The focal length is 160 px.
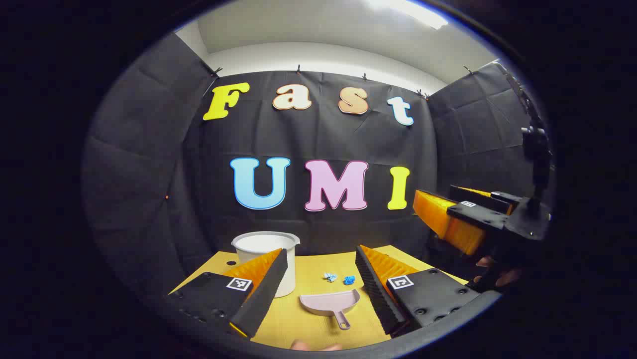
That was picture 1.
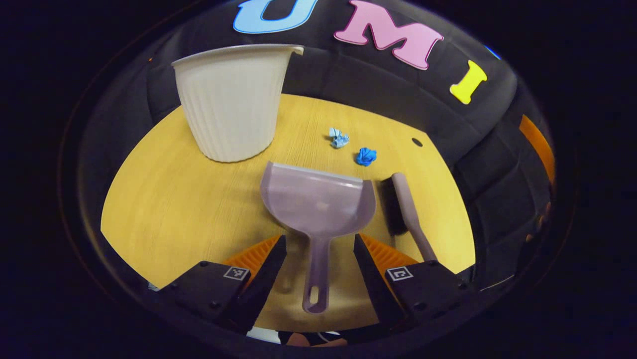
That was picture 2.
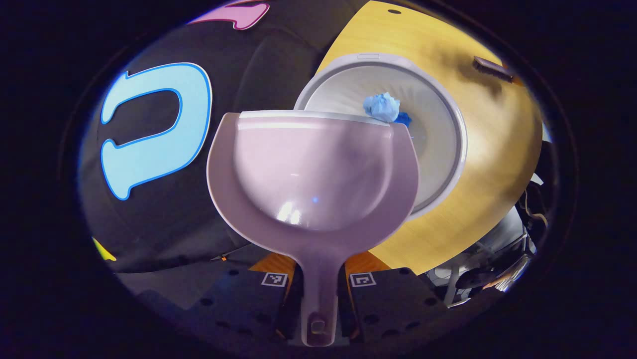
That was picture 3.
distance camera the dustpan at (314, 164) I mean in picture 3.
15.7 cm.
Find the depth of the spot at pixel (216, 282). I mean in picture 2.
5.8 cm.
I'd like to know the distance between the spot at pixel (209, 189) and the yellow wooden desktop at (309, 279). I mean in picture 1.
73.1 cm.
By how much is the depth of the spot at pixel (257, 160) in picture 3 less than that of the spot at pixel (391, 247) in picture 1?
67.6 cm.
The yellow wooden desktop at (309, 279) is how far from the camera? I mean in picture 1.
56.7 cm.
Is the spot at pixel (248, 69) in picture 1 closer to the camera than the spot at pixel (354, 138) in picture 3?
Nope.
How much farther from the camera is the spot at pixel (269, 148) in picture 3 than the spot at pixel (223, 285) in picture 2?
9.9 cm.
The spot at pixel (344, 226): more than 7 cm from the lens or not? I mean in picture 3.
Yep.
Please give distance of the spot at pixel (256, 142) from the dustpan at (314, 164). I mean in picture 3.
6.8 cm.
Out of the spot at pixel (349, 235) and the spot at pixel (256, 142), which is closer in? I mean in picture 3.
The spot at pixel (349, 235).
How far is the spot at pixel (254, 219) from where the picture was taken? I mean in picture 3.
13.6 cm.
